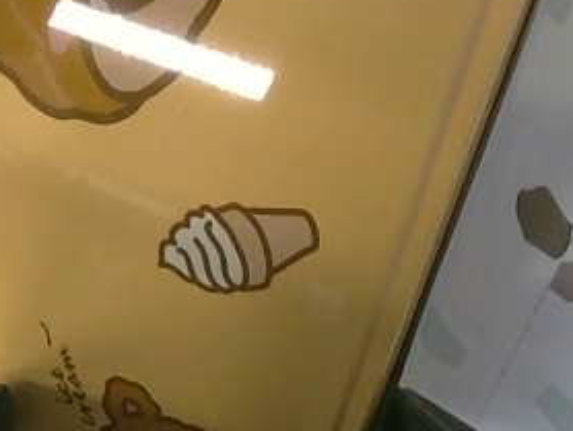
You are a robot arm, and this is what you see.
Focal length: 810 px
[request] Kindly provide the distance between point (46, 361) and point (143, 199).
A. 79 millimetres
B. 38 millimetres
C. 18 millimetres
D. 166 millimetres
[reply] B.
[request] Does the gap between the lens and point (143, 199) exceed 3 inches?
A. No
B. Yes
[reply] B.
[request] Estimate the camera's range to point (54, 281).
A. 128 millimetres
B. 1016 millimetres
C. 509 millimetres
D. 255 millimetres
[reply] A.
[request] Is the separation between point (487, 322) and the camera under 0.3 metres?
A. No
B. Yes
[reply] B.
